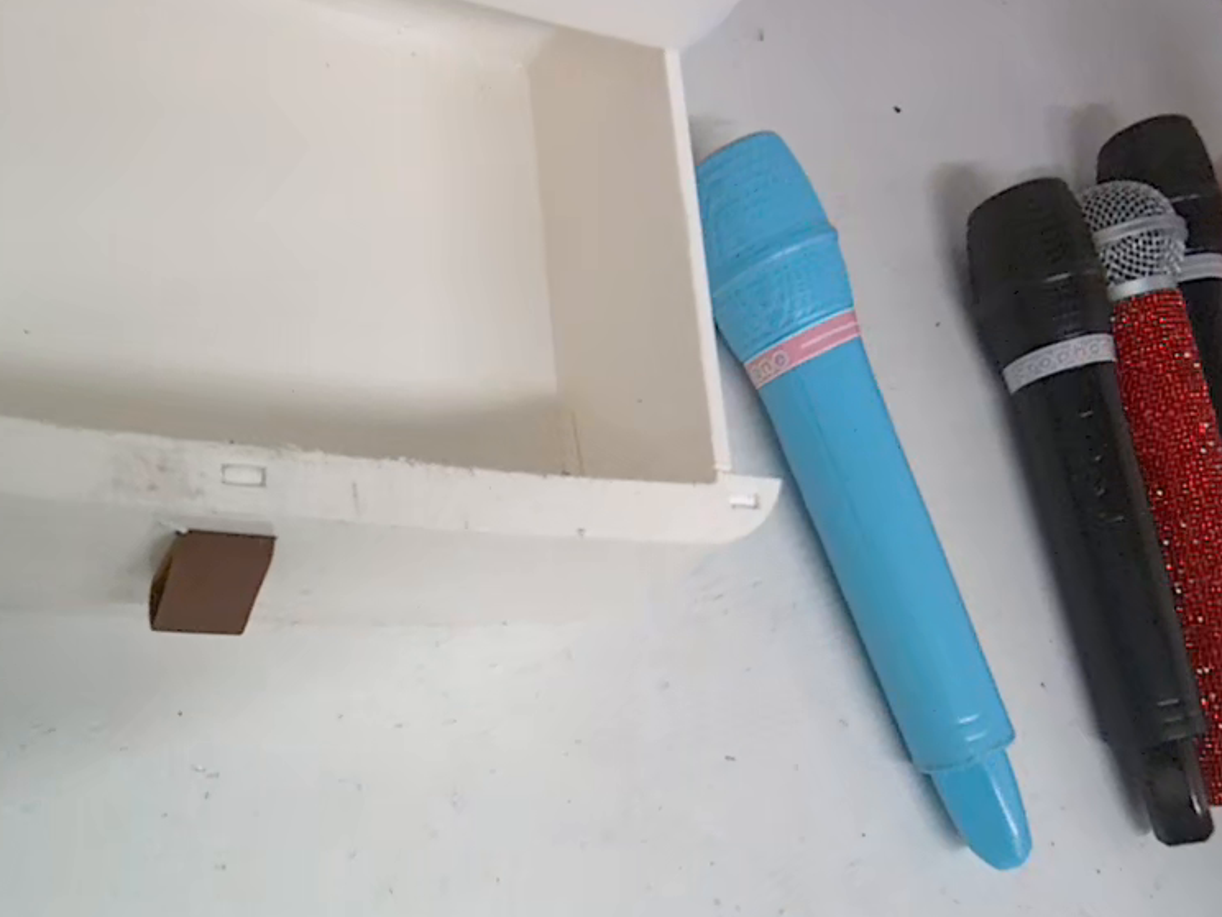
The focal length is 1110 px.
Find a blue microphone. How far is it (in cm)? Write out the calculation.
Pixel: (777, 273)
Edge pixels: (728, 146), (983, 858)
Span in pixels = √((983 - 728)² + (858 - 146)²) = 756 px
Actual span ≈ 23.0 cm
Depth = focal length · actual span / span in pixels = 1110 · 23.0 / 756 = 33.8 cm
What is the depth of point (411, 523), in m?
0.229
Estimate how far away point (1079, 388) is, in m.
0.405
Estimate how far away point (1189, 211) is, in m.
0.455
